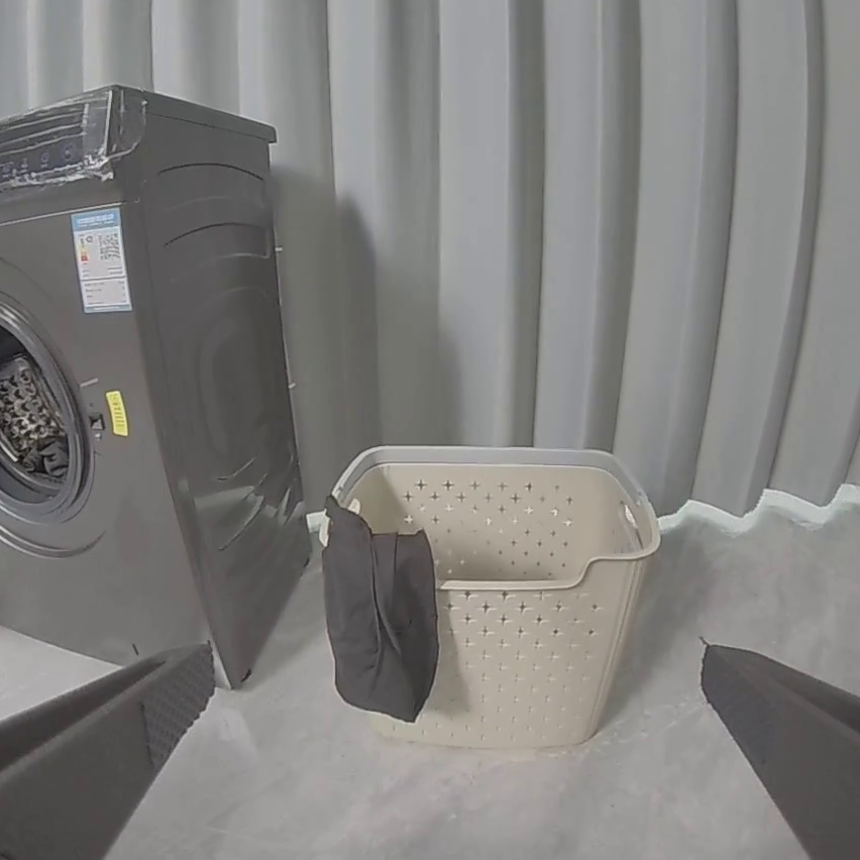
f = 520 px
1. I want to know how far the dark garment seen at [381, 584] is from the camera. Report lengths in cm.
It's roughly 50.1 cm from the lens.
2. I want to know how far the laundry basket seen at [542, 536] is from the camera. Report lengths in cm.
It's roughly 78.9 cm from the lens.
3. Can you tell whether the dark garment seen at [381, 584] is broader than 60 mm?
Yes
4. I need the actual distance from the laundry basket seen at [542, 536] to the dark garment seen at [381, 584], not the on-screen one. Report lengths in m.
~0.360 m
